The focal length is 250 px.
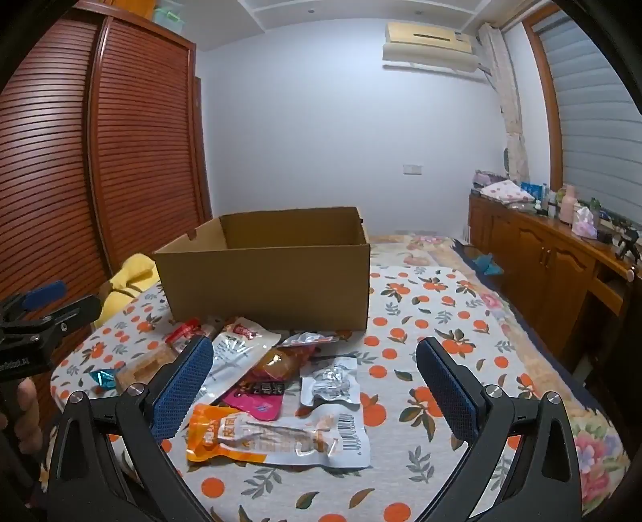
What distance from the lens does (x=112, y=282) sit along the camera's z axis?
1.855 feet

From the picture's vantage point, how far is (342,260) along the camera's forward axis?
0.920 feet

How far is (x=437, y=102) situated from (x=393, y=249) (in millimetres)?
1541

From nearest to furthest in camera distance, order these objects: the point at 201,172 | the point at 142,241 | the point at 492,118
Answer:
the point at 142,241, the point at 201,172, the point at 492,118

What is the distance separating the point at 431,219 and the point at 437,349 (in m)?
2.322

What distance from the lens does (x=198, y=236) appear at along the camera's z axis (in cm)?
43.2

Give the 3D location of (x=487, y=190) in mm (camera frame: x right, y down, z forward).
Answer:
(1357, -593, 1522)

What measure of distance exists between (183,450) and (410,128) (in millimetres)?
2340

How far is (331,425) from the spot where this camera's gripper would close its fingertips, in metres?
0.117

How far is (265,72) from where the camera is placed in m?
1.725

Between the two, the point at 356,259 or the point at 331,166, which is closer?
the point at 356,259

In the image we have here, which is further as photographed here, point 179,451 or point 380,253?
point 380,253

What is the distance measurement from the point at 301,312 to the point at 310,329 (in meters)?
0.032

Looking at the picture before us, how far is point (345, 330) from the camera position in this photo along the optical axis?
32.6 cm

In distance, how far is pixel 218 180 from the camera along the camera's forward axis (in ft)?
7.242

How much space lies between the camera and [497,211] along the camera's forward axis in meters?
1.466

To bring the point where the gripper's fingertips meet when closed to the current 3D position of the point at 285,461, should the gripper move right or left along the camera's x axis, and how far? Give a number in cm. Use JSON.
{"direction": "left", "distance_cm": 2.4}

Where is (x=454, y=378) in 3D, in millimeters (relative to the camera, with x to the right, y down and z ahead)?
(49, 39, 70)

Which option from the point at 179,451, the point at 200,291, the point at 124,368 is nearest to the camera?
the point at 179,451

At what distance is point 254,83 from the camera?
178.0 centimetres

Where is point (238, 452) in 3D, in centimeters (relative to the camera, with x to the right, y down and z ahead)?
(-6.6, 16.1, 16.2)

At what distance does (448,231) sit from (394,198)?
2.117 feet

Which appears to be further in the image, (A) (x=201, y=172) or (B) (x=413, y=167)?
(B) (x=413, y=167)

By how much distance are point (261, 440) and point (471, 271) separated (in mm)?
1192

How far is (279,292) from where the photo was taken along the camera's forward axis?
30.7cm

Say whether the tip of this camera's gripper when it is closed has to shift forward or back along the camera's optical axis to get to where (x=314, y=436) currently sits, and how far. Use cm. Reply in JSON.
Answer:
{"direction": "forward", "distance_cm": 3.7}

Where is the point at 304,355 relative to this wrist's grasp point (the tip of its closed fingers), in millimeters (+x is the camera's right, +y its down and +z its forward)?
(-11, 59, 124)
